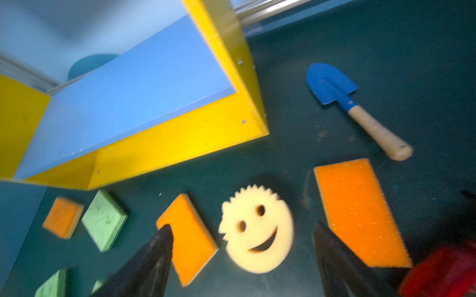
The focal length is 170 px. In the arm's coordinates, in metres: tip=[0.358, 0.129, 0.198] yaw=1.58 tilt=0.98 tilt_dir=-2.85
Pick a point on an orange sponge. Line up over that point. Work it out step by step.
Orange sponge: pixel (361, 221)
Going straight down, the gripper lands at: (280, 226)
Error right in the picture ≈ 0.095 m
Error up in the picture ≈ 0.005 m
Picture right, in the arm's axes = (cos(yaw), sin(yaw)) = (cos(1.58), sin(1.58)) = (-0.009, 1.000)
Picture up, in the arm's axes = (-sin(yaw), cos(yaw)) = (-1.000, -0.009)
Move = error right × picture right + error up × picture up = 0.095 × (-0.009, 1.000) + 0.005 × (-1.000, -0.009) = (-0.006, 0.095) m
Goal = tip + move = (0.358, 0.129) + (-0.006, 0.095) = (0.352, 0.224) m
Distance to move = √((-0.006)² + 0.095²) = 0.095 m
Lined up to begin with (within 0.02 m)? 0.095 ≥ 0.02, so no
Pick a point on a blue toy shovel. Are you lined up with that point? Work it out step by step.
Blue toy shovel: pixel (331, 86)
Going straight down, the gripper lands at: (280, 226)
Error right in the picture ≈ 0.108 m
Error up in the picture ≈ 0.206 m
Picture right, in the arm's axes = (cos(yaw), sin(yaw)) = (cos(1.58), sin(1.58)) = (-0.009, 1.000)
Picture up, in the arm's axes = (-sin(yaw), cos(yaw)) = (-1.000, -0.009)
Move = error right × picture right + error up × picture up = 0.108 × (-0.009, 1.000) + 0.206 × (-1.000, -0.009) = (-0.207, 0.106) m
Goal = tip + move = (0.358, 0.129) + (-0.207, 0.106) = (0.151, 0.235) m
Distance to move = √((-0.207)² + 0.106²) = 0.233 m
Lined up (within 0.02 m)? 0.233 ≥ 0.02, so no
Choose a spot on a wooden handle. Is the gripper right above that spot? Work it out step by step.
Wooden handle: pixel (395, 147)
Going straight down, the gripper lands at: (280, 226)
Error right in the picture ≈ 0.150 m
Error up in the picture ≈ 0.081 m
Picture right, in the arm's axes = (cos(yaw), sin(yaw)) = (cos(1.58), sin(1.58)) = (-0.009, 1.000)
Picture up, in the arm's axes = (-sin(yaw), cos(yaw)) = (-1.000, -0.009)
Move = error right × picture right + error up × picture up = 0.150 × (-0.009, 1.000) + 0.081 × (-1.000, -0.009) = (-0.082, 0.149) m
Goal = tip + move = (0.358, 0.129) + (-0.082, 0.149) = (0.276, 0.278) m
Distance to move = √((-0.082)² + 0.149²) = 0.170 m
Lined up (within 0.02 m)? 0.170 ≥ 0.02, so no
